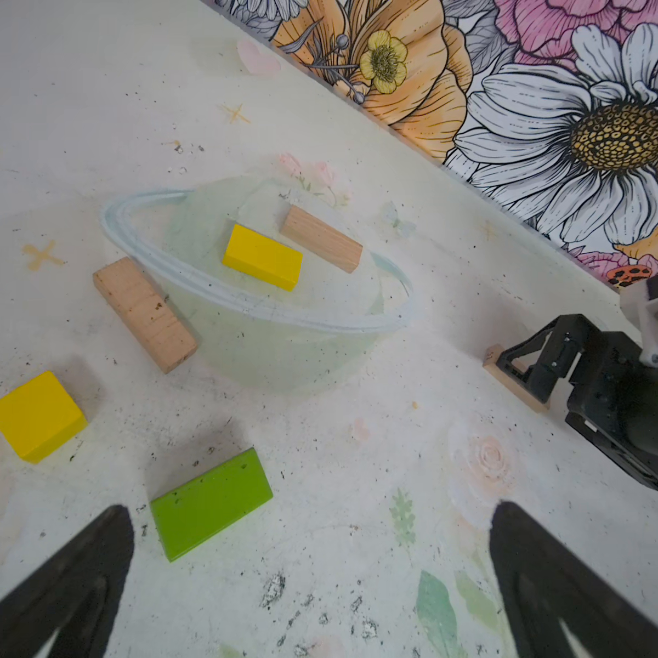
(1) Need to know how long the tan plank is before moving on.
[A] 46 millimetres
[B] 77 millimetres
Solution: B
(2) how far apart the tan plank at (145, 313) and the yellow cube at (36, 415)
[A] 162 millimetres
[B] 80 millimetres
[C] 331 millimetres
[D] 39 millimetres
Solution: B
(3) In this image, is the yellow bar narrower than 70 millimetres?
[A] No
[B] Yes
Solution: B
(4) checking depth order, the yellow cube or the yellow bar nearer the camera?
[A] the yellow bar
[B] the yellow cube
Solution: B
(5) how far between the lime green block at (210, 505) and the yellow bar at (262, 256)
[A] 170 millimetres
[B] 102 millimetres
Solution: A
